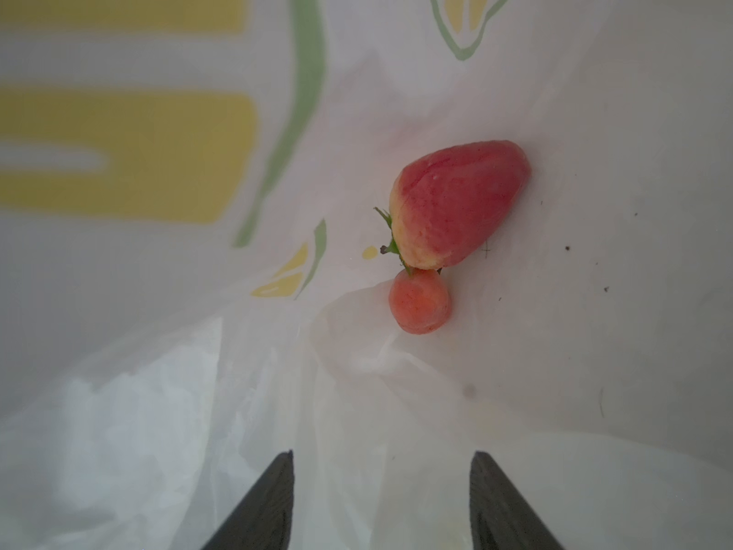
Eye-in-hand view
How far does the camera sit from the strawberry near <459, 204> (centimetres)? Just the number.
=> 13.7
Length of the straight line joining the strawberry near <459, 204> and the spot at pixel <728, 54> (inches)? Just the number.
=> 3.4
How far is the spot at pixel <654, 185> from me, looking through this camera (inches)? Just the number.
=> 4.4
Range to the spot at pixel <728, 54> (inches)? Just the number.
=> 3.8
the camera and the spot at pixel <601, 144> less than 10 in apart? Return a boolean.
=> true
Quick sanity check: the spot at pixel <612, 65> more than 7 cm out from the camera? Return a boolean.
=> true
